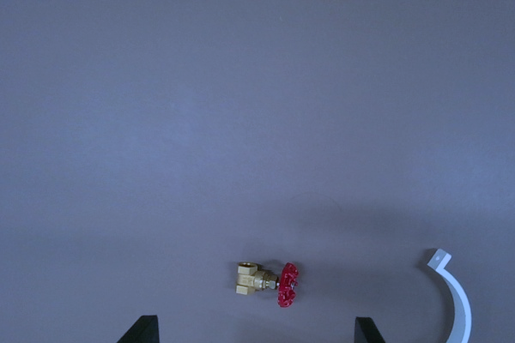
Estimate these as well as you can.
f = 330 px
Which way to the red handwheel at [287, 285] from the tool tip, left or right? right
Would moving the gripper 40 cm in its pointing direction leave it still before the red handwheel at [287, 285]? no
